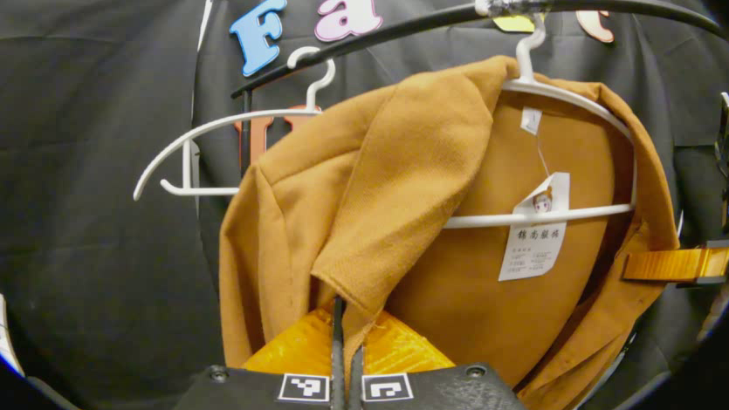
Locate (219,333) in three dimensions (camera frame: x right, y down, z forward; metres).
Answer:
(-0.551, 0.587, 0.883)

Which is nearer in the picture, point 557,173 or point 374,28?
point 557,173

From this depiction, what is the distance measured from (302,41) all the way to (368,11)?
23.3 centimetres

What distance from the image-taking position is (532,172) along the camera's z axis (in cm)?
15.5

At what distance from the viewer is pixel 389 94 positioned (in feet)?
0.415

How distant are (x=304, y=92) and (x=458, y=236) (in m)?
0.753

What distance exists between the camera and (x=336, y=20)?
0.681 meters

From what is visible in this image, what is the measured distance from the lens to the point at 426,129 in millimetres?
117

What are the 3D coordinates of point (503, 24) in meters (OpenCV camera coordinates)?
(0.401, -0.558, 0.559)

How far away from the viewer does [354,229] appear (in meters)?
0.118

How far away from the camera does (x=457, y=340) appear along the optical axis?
0.162m

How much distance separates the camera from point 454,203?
0.115 m

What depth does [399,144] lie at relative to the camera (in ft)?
0.391

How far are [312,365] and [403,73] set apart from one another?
76.2 centimetres

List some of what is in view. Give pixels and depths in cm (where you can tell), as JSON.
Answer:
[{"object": "brown jacket", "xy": [393, 191], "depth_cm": 12.0}, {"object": "black rail", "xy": [419, 21], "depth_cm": 17.6}, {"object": "paper tag", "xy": [534, 239], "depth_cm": 15.8}, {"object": "white hanger", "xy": [580, 100]}]

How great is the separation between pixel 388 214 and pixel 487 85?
0.089m

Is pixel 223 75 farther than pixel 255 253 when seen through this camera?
Yes

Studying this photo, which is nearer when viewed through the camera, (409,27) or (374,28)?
(409,27)
